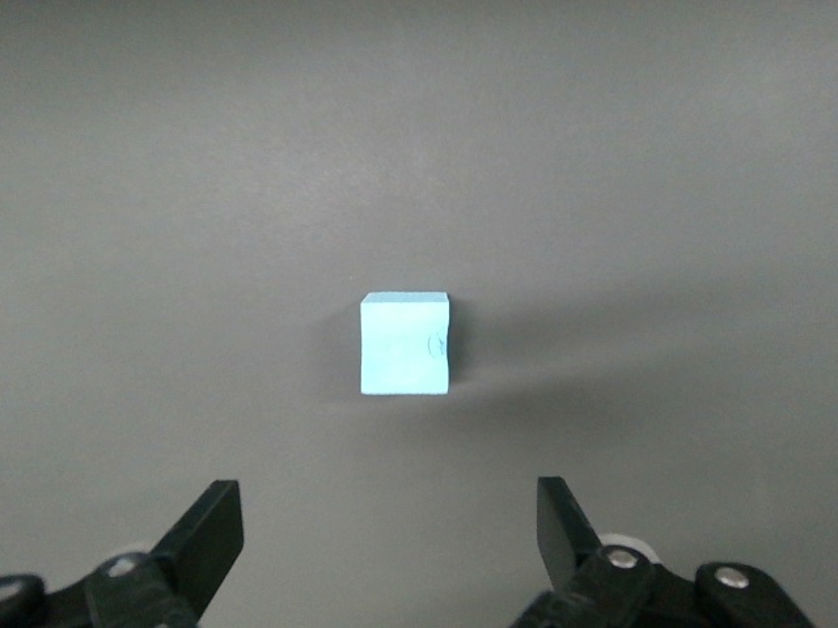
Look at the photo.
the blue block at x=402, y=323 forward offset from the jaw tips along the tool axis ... 16.6cm
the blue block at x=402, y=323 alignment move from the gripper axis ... 0.3cm to the left; 4.5cm up
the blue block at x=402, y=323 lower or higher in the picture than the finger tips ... higher
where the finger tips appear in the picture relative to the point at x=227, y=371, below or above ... below
